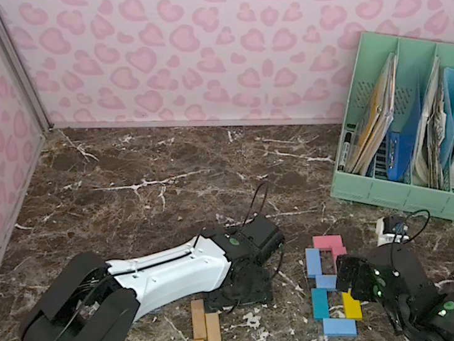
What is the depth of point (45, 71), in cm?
115.2
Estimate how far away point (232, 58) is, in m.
1.133
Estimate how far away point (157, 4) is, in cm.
101.9
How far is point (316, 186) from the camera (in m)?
1.107
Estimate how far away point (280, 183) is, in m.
1.115
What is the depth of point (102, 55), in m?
1.116
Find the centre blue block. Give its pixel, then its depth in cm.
(332, 326), 88.0 cm
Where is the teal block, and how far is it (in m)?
(319, 297), 0.920 m
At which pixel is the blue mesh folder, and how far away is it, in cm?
(399, 159), 114.4 cm
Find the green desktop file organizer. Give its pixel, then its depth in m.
(423, 127), 0.940 m
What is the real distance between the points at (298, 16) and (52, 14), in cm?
54.6
